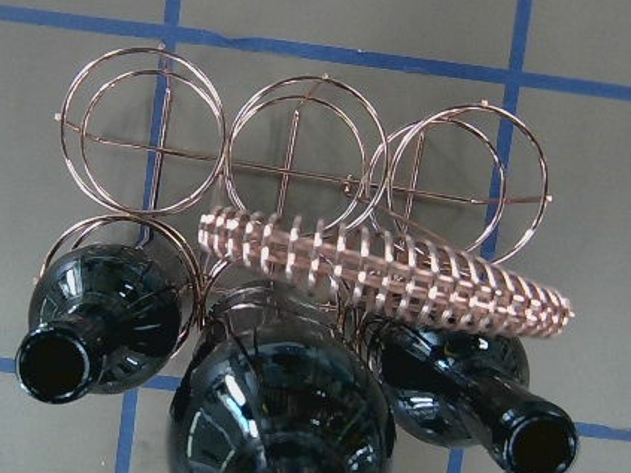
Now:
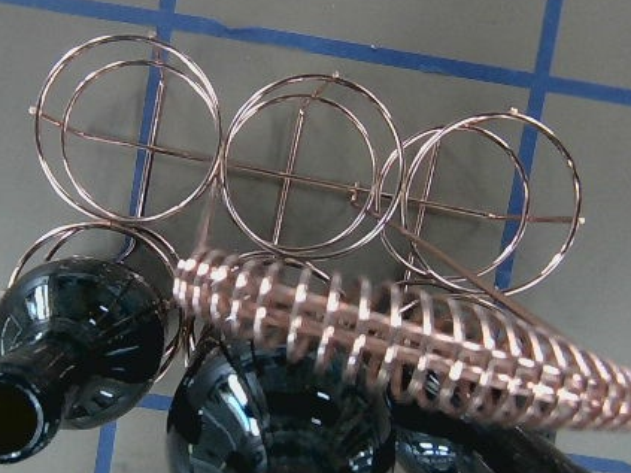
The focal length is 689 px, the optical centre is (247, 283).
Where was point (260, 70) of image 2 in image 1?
[257, 76]
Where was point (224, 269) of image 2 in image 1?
[236, 220]
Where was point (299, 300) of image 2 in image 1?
[292, 240]
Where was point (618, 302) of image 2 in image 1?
[595, 277]
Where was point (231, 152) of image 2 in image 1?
[234, 150]
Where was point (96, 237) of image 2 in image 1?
[114, 230]
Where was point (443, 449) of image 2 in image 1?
[429, 401]
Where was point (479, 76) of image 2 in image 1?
[458, 74]
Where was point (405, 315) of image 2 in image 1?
[373, 249]
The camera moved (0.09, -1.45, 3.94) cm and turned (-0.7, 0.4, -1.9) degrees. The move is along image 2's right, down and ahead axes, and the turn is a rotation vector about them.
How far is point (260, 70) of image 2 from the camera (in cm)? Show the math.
Same point in image 1: (257, 76)
Lens distortion: small
With the camera's turn undone = (257, 76) rotated by (0.7, -0.4, 1.9) degrees = (259, 67)
Shift in y = 67 - 70 = -3 px, too small to triangulate
Estimated depth ≈ 42.6 cm
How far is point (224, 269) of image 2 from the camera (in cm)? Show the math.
Same point in image 1: (236, 220)
Lens distortion: small
With the camera's turn undone = (236, 220) rotated by (0.7, -0.4, 1.9) degrees = (233, 211)
Shift in y = 211 - 269 = -58 px
Pixels from centre = 211 - 283 = -72 px
Depth = (focal length × move down - pixels from centre × move ahead) / shift = (689 × (-1.45) - (-72) × 3.94) / (-58) = (-999.05 - (-283.68)) / (-58) = -715.37 / (-58) = 12.3 cm
